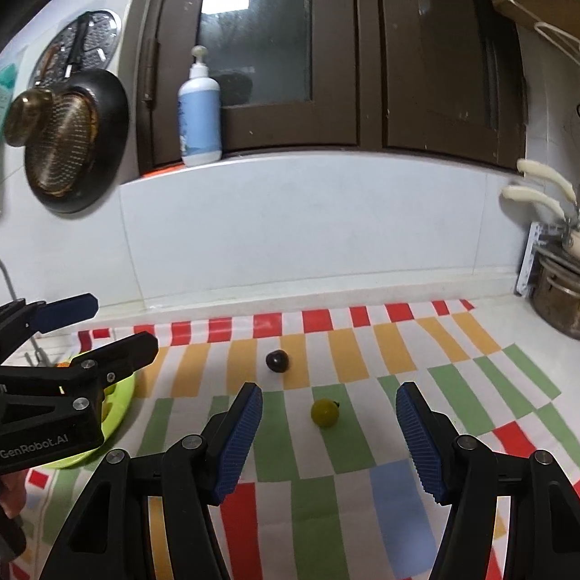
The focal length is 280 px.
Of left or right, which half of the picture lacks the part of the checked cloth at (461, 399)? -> Left.
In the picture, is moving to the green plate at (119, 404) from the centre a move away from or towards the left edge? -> Towards.
